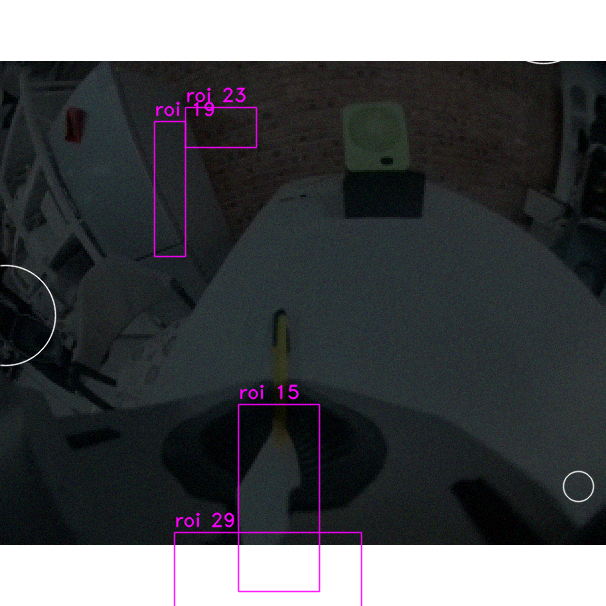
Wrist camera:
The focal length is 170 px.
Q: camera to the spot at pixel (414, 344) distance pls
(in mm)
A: 131 millimetres
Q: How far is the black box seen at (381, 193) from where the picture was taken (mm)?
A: 262 millimetres
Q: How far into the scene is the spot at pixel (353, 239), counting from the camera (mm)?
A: 255 millimetres
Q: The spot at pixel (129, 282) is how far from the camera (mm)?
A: 499 millimetres
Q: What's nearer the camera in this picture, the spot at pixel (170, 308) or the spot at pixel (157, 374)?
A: the spot at pixel (157, 374)
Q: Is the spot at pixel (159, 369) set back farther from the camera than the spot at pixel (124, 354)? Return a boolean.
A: false
